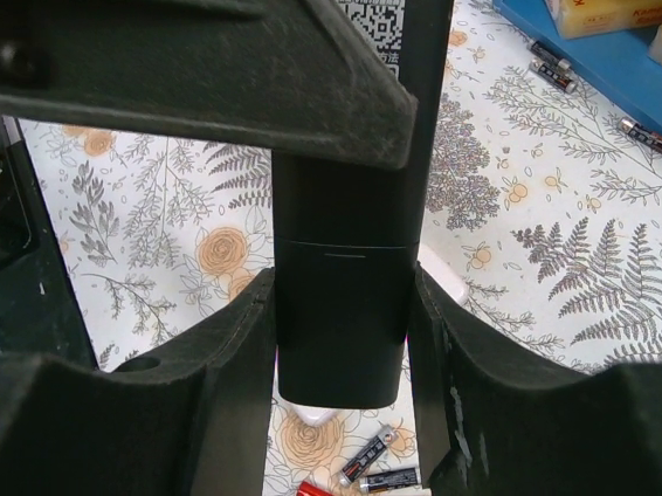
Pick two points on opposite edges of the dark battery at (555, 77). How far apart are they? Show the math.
True span ≈ 4.1 cm
Edge pixels: (532, 61), (573, 90)
Apparent span = √((573 - 532)² + (90 - 61)²) = 50 px
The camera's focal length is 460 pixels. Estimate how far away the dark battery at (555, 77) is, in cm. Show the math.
Depth = focal length · true span / apparent span = 460 · 4.1 / 50 = 37.7 cm
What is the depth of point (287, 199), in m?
0.119
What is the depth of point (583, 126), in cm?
35.6
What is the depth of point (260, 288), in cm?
12.3
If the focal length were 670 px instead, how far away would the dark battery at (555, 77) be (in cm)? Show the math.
Depth = focal length · true span / apparent span = 670 · 4.1 / 50 = 54.9 cm
